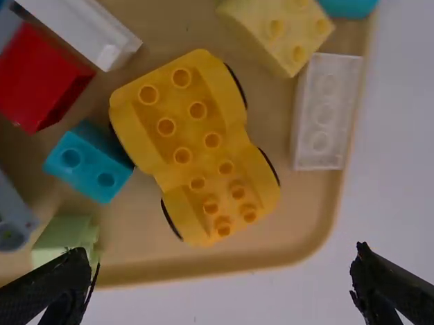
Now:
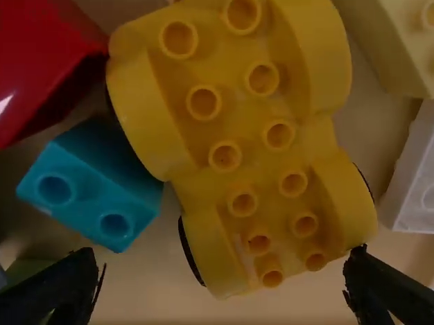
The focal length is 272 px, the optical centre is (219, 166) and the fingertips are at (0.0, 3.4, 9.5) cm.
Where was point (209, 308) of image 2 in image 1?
[187, 250]
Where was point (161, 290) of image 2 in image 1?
[151, 239]
